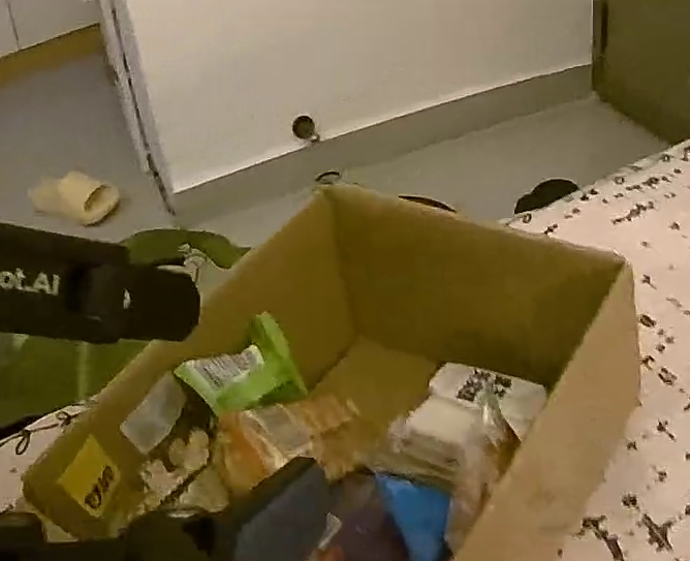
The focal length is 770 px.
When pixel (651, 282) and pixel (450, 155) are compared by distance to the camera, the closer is pixel (651, 282).
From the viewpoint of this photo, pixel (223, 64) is 4.3 feet away.
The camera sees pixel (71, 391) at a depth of 3.7 feet.
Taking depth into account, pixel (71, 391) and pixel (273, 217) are 1.6 feet apart.
